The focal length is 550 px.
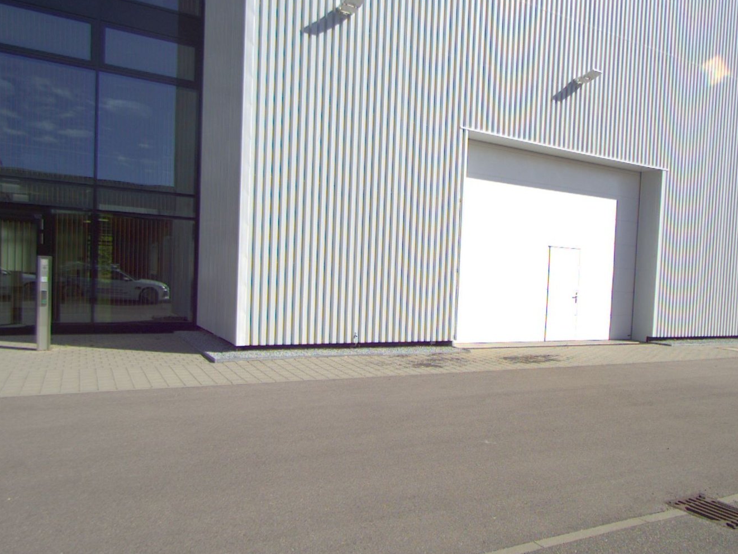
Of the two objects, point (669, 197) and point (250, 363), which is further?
point (669, 197)

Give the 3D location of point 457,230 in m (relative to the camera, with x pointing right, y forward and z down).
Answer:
(1.84, 11.42, -0.92)

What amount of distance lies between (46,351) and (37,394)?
323 centimetres

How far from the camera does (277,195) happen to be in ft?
31.8

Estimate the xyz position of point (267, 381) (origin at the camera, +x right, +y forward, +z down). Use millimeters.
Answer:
(-1335, 7241, 1329)

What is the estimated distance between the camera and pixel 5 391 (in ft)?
20.2

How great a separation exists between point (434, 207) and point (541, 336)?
464 centimetres

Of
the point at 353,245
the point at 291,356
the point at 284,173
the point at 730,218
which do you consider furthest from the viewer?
the point at 730,218

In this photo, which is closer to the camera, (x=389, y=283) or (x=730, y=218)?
(x=389, y=283)

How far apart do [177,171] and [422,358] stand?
9.26 metres

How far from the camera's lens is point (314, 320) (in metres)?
10.0

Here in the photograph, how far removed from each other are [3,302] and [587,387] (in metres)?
10.9

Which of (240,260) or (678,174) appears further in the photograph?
(678,174)

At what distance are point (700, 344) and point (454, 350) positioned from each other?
24.3 feet

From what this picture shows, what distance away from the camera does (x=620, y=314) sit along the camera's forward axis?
14.9 m

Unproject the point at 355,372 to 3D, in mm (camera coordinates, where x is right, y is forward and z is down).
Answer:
(-201, 8087, 1353)

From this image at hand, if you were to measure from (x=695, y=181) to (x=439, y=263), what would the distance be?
8.85 m

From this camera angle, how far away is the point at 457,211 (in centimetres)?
1148

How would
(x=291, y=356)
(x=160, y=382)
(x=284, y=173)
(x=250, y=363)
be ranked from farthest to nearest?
(x=284, y=173), (x=291, y=356), (x=250, y=363), (x=160, y=382)

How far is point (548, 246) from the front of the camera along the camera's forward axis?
534 inches

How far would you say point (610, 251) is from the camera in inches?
577

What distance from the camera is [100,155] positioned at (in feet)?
38.5

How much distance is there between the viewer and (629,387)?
8.11m
